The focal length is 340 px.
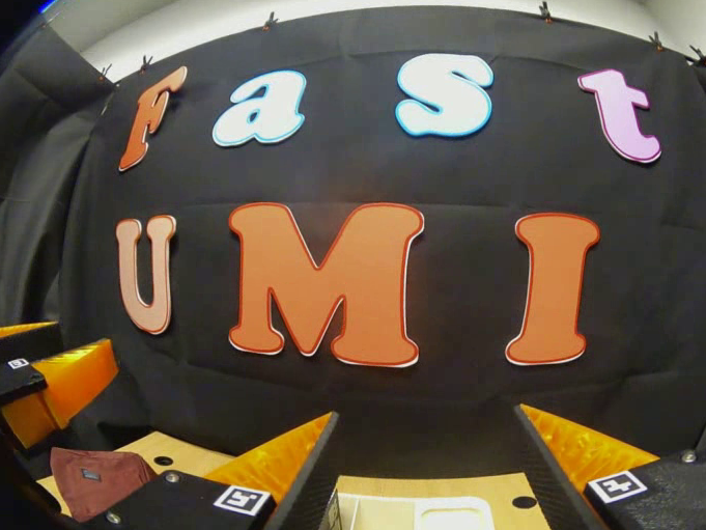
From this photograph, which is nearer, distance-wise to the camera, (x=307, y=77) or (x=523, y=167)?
(x=523, y=167)

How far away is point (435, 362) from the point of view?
508 mm

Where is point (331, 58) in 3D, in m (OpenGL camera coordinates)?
(-0.070, 0.496, -0.583)

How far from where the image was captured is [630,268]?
426 millimetres

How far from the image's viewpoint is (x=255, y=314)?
0.572 m

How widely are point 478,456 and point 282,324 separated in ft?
1.619

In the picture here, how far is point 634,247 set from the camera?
423mm

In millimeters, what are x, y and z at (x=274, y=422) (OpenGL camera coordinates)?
(-179, -367, -612)

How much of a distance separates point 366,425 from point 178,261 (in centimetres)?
51.7

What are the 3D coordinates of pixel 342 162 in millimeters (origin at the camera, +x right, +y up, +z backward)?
(-22, 197, -542)

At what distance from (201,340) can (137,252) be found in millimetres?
284

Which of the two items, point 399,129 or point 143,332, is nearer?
point 399,129

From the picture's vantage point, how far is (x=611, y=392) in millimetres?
450

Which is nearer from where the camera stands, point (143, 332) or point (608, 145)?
point (608, 145)

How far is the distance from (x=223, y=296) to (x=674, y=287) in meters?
0.863

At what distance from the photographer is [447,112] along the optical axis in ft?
1.671

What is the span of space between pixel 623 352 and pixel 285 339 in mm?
617

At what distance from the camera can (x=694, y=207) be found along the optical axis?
1.266 feet

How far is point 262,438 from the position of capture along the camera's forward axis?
0.632 m

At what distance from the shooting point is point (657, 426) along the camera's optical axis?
41.4cm

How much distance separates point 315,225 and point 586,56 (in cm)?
72.4
